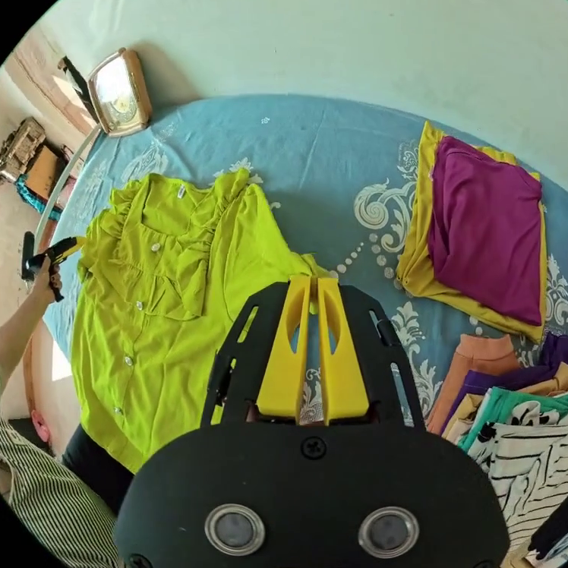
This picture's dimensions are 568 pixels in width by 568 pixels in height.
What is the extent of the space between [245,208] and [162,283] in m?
0.20

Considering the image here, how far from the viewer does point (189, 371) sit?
1.037 ft

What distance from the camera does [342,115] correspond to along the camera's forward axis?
34.9cm

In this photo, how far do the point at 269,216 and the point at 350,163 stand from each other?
17.5cm

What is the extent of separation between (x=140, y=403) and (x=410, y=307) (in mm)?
497

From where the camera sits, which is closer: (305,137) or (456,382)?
(456,382)

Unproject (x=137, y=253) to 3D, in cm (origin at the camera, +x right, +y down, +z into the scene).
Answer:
(-31.2, -6.3, 39.3)

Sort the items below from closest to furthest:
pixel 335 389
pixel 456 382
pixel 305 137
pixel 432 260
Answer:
1. pixel 335 389
2. pixel 456 382
3. pixel 432 260
4. pixel 305 137

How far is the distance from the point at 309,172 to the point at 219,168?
18.8cm

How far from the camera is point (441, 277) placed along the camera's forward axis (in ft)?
0.74

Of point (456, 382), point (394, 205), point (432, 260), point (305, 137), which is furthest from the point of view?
point (305, 137)

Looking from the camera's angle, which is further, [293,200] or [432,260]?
[293,200]

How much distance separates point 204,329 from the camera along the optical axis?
0.32 m

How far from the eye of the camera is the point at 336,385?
6.4 cm

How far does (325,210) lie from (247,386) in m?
0.30

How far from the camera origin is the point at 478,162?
224mm

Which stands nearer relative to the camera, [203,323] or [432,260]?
[432,260]

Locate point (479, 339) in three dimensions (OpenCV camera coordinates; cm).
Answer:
(23.5, 6.9, 18.2)

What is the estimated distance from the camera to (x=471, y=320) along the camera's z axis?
0.23 m

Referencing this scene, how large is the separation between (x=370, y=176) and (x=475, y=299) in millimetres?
256

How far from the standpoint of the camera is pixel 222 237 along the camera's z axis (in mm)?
337

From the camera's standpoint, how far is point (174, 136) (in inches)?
18.19

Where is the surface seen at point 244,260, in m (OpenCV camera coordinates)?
(-0.062, -0.037, 0.326)
